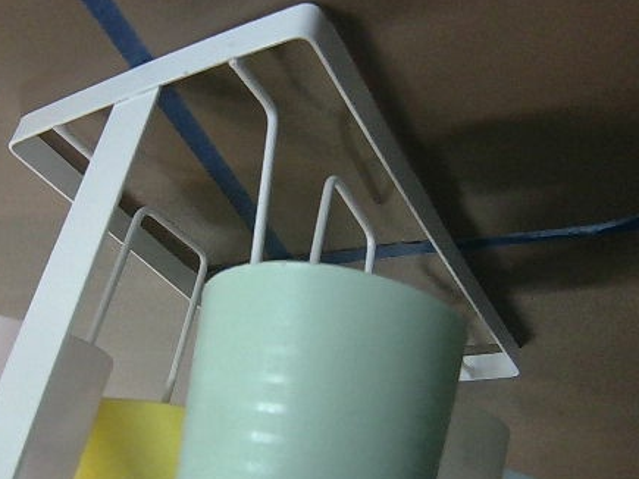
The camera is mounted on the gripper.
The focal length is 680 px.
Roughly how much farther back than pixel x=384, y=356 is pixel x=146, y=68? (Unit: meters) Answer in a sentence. The difference in camera distance, pixel x=146, y=68 minus pixel x=384, y=356, is 0.070 m.
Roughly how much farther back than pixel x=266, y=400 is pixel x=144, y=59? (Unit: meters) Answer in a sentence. The difference in camera distance, pixel x=144, y=59 minus pixel x=266, y=400, is 0.076 m.
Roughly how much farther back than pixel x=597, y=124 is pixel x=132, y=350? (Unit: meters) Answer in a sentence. The difference in camera distance, pixel x=132, y=350 minus pixel x=597, y=124, is 0.188 m.
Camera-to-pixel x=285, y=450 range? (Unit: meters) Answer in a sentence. Measured from the camera, pixel x=285, y=450 is 0.148 m away.
